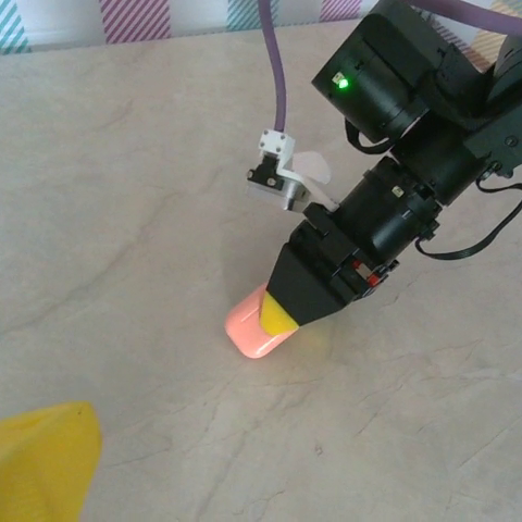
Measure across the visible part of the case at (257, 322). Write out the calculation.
Real span: about 4.5 cm
Edges: (241, 301), (276, 347)
Apparent span = sqrt((276 - 241)^2 + (347 - 301)^2) = 58 px
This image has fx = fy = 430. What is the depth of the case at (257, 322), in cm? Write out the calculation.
Distance from the camera = focal length * real span / apparent span = 430 * 4.5 / 58 = 33.4 cm
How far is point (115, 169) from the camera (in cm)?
42.3
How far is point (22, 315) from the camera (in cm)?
32.0
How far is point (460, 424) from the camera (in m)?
0.35
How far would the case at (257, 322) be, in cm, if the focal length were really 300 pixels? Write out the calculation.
Distance from the camera = focal length * real span / apparent span = 300 * 4.5 / 58 = 23.3 cm
